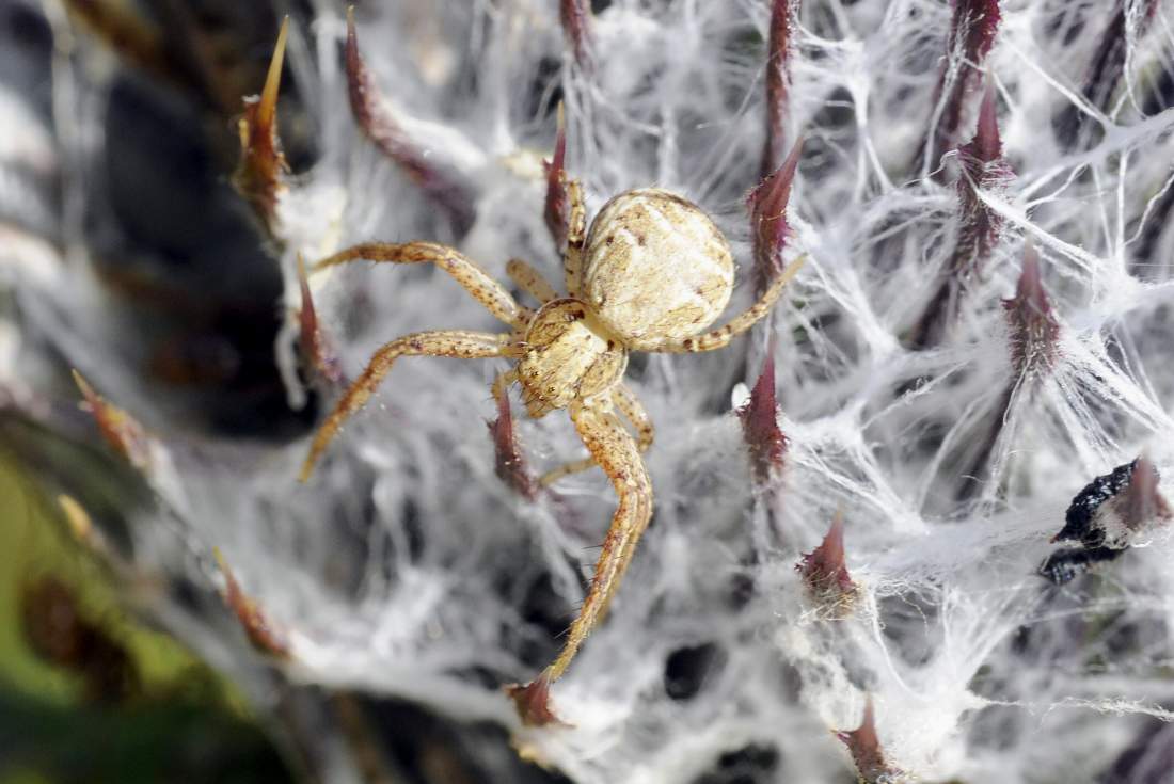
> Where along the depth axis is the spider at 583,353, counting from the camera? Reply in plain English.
The spider at 583,353 lies at roughly 5.1 centimeters from the camera.
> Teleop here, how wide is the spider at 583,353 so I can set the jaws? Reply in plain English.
Width-wise, the spider at 583,353 comes in at 1.4 centimeters.
